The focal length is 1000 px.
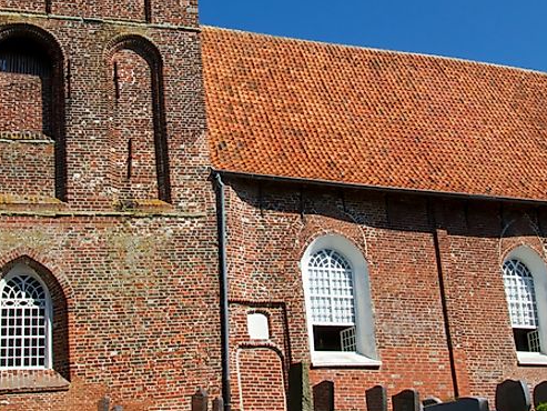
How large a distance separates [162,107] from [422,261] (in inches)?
254

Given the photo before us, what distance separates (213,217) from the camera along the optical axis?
1919 centimetres

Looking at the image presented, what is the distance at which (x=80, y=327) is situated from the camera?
17.6 metres

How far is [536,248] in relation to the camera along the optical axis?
2315 centimetres

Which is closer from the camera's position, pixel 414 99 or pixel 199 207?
pixel 199 207

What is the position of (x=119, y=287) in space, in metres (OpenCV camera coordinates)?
(-2.78, 1.46, 18.11)

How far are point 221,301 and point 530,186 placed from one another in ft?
29.3

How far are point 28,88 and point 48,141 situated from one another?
123 centimetres

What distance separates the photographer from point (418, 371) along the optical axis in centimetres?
2044

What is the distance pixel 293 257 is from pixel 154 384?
157 inches

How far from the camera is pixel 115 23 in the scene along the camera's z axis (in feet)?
64.9

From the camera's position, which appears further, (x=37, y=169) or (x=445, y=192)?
(x=445, y=192)

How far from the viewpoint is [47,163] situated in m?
18.5

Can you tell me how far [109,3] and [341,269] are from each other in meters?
7.24

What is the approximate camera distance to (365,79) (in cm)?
2540

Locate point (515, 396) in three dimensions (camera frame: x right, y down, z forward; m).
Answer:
(3.99, 3.13, 16.79)

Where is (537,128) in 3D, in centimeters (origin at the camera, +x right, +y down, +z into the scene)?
(703, -206, 2657)

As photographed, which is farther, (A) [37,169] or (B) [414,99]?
(B) [414,99]

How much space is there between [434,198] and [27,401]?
9.78 meters

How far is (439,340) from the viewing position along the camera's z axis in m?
20.9

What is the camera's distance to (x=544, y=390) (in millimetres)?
18538
